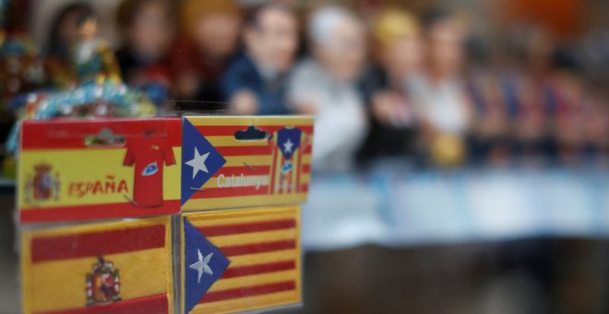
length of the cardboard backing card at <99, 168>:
8.3 centimetres
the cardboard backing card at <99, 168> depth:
51.8 centimetres
